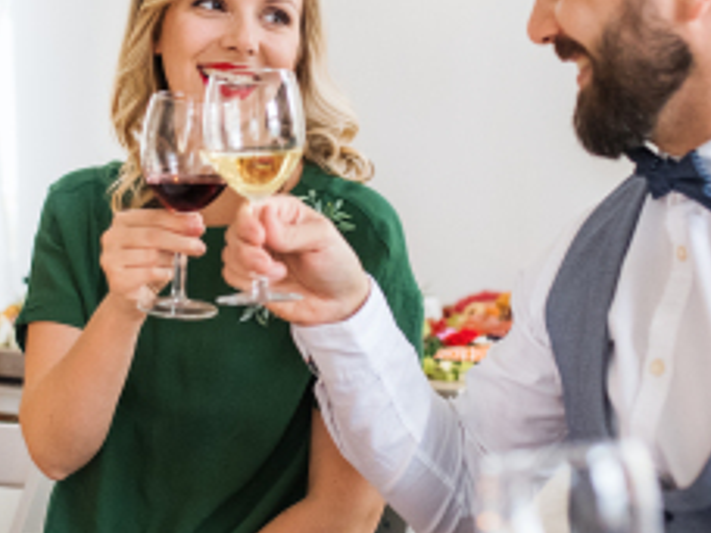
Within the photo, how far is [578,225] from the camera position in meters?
1.53

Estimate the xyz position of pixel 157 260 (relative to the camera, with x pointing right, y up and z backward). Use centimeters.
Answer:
(-20, 1, -140)

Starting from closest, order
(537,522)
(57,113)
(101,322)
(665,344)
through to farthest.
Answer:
(537,522), (665,344), (101,322), (57,113)

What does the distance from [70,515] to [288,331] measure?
0.38 metres

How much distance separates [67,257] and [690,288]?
0.87 m

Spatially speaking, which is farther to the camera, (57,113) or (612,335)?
(57,113)

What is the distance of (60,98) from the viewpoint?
410 cm

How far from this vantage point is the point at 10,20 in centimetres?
417

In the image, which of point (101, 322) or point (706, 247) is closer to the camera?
point (706, 247)

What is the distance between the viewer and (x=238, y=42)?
1.78 meters

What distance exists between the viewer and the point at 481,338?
109 inches

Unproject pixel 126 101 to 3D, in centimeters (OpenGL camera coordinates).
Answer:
(-32, 23, -190)

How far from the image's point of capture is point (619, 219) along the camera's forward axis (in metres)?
1.44

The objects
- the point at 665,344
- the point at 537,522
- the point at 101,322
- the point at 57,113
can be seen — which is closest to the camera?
the point at 537,522

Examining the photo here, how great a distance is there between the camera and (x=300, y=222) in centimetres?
138

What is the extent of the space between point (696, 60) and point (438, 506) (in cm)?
55

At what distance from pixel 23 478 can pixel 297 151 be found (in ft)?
3.06

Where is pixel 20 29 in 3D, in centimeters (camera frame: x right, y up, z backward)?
(-101, 71, -414)

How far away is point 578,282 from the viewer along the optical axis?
4.72 feet

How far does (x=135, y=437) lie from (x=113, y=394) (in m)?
0.16

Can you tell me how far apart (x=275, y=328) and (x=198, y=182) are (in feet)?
1.24

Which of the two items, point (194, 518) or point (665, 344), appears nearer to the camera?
point (665, 344)

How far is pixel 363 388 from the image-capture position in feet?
4.73
